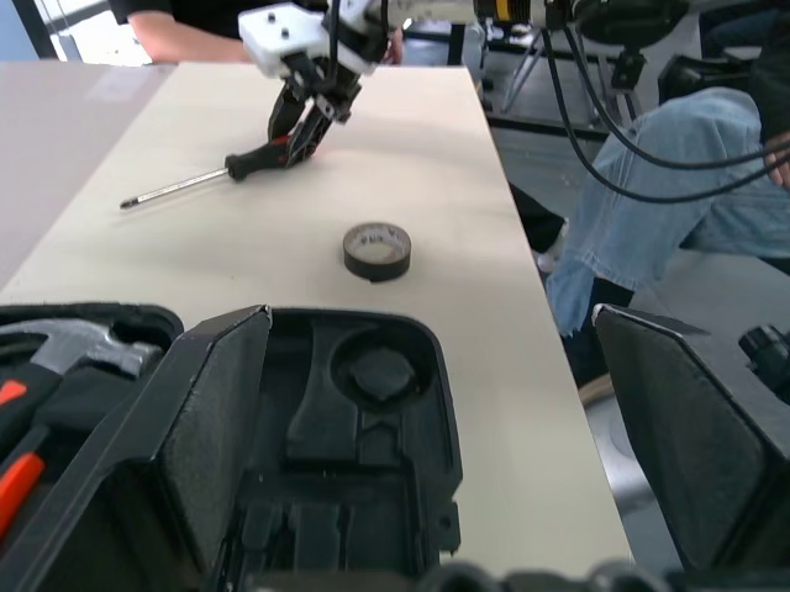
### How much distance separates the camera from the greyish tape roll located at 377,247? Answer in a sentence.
In this image, the depth of the greyish tape roll located at 377,247 is roughly 358 mm.

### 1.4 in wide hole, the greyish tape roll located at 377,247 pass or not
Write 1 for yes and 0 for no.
0

